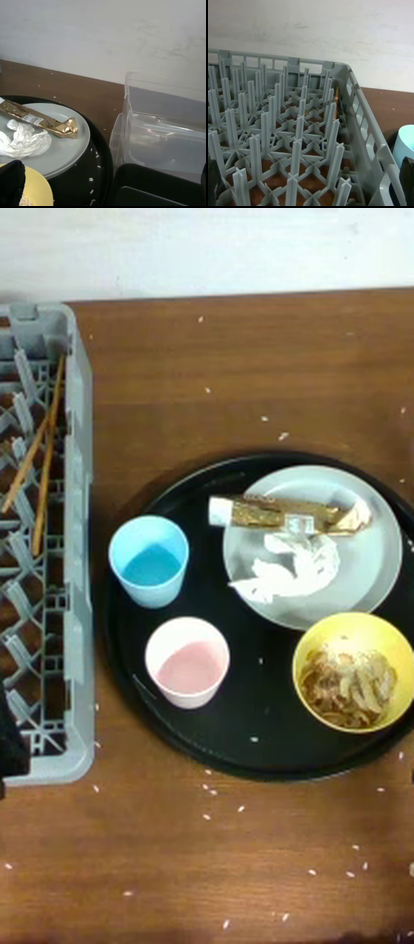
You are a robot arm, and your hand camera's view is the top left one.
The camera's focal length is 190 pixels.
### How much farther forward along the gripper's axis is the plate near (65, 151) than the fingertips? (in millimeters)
184 mm

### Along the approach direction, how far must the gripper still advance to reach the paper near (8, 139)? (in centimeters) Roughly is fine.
17 cm

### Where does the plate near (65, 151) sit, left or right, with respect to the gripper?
left

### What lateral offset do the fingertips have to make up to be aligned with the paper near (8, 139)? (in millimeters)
167 mm left

